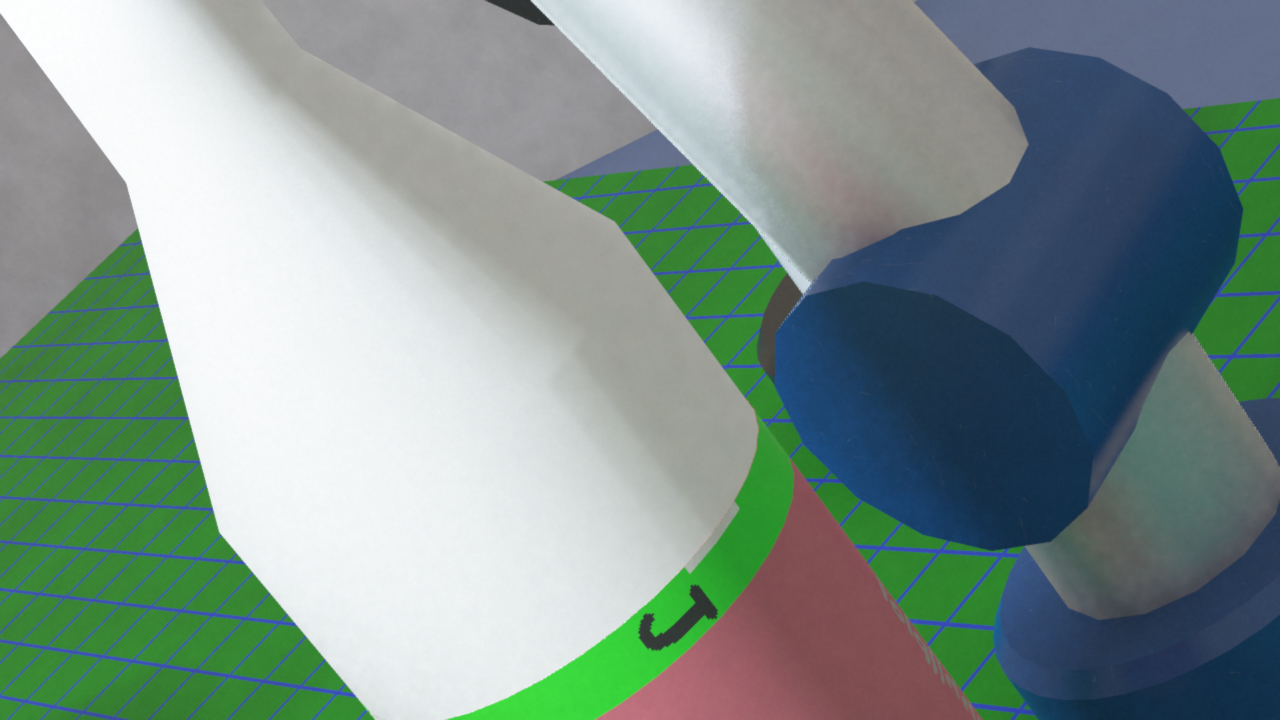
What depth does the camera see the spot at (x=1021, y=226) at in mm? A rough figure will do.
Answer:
573 mm
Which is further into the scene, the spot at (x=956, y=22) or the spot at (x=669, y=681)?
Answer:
the spot at (x=956, y=22)
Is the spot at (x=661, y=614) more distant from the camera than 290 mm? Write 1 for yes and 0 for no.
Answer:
1
